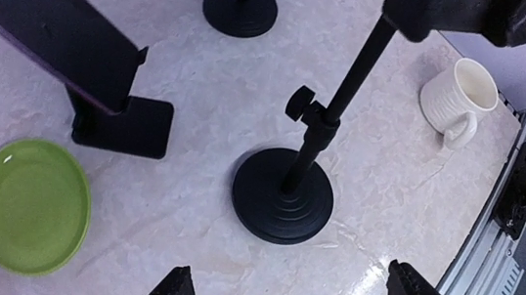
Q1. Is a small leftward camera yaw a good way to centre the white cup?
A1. no

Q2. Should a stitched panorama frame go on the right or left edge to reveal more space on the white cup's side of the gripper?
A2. right

